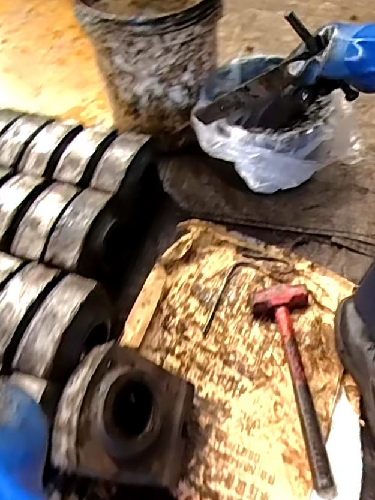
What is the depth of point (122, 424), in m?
0.58
